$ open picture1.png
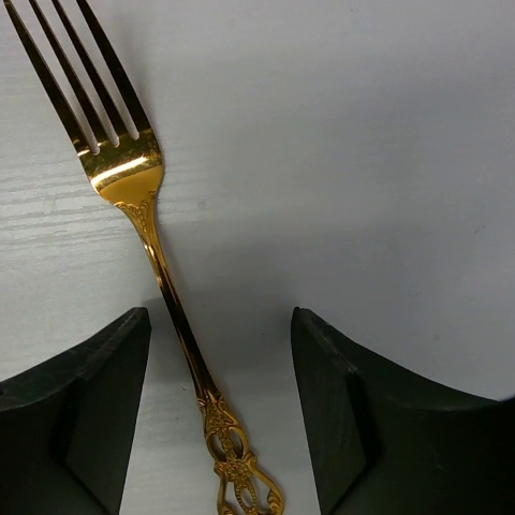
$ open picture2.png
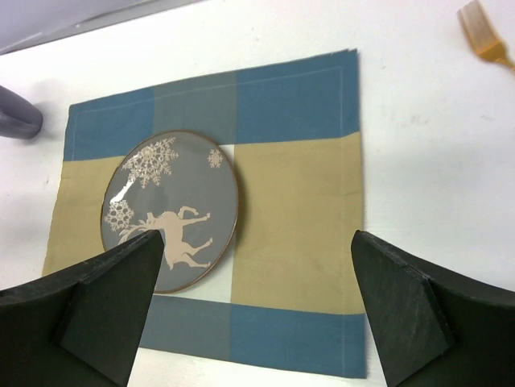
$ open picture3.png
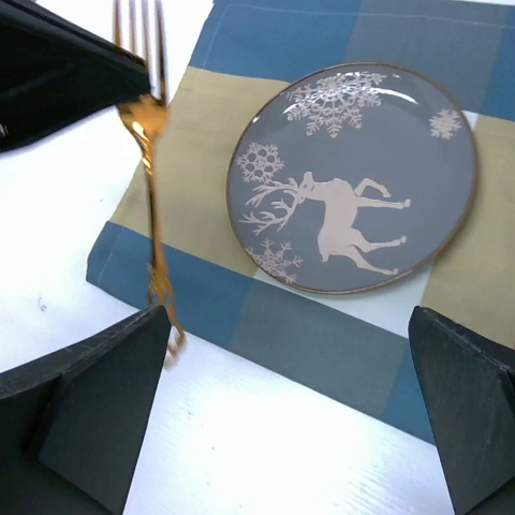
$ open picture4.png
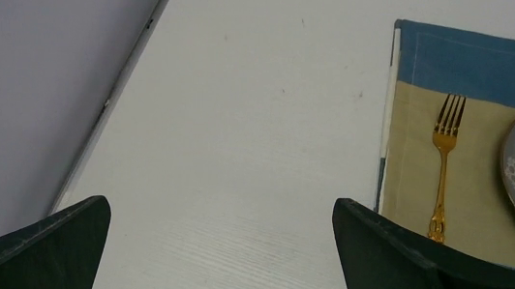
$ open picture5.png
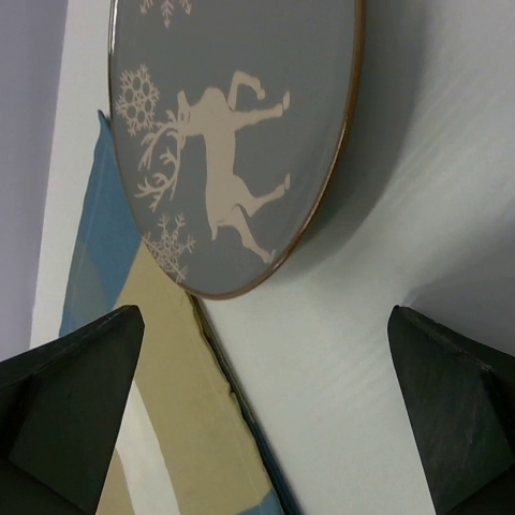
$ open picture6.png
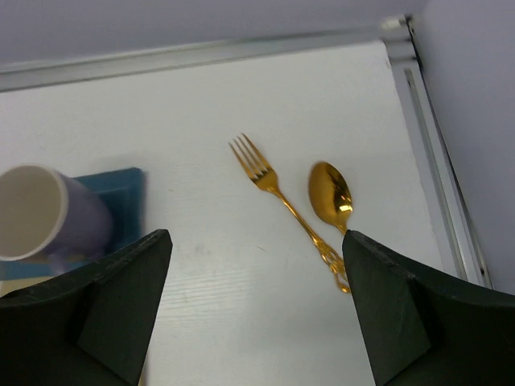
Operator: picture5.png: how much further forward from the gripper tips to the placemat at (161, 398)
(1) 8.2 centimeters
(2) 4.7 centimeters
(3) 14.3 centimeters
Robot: 2
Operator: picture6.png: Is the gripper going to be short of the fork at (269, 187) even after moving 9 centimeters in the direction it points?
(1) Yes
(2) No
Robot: 1
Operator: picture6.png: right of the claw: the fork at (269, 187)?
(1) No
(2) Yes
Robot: 2
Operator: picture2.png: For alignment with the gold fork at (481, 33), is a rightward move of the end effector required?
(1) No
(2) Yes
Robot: 2
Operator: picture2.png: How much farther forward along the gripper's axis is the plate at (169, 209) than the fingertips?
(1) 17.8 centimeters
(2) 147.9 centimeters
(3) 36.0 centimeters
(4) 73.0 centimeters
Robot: 1
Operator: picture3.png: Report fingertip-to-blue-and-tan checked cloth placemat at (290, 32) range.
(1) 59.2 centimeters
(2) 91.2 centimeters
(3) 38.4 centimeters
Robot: 3
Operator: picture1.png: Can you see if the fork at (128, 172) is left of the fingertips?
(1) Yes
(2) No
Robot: 1
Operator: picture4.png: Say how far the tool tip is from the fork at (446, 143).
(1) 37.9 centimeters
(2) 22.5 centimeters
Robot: 1
